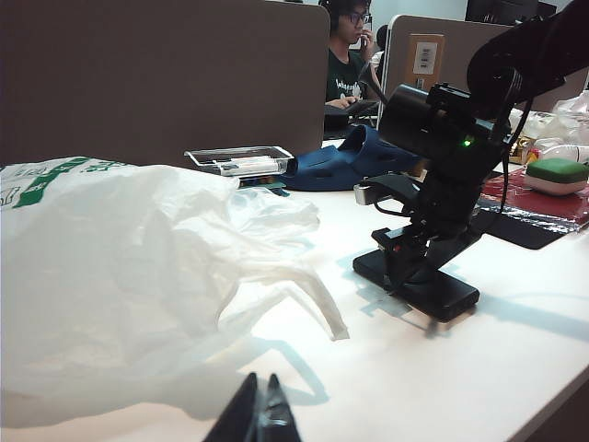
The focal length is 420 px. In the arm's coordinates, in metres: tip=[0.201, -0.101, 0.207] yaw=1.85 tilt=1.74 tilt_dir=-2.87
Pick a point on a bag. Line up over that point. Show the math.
Bag: at (139, 268)
Where the gripper would land: below the image
Error right in the image ≈ -0.113 m
Error up in the image ≈ 0.200 m
Image right, in the arm's axes = (cos(yaw), sin(yaw)) = (cos(1.85), sin(1.85)) = (-0.276, 0.961)
Image up, in the arm's axes = (-sin(yaw), cos(yaw)) = (-0.961, -0.276)
Move = error right * image right + error up * image up = -0.113 * (-0.276, 0.961) + 0.200 * (-0.961, -0.276) = (-0.161, -0.164) m
New position = tip + move = (0.201, -0.101) + (-0.161, -0.164) = (0.040, -0.265) m
Length of the move = sqrt((-0.161)^2 + (-0.164)^2) = 0.230 m
Lined up to begin with (within 0.02 m)? 0.230 >= 0.02, so no
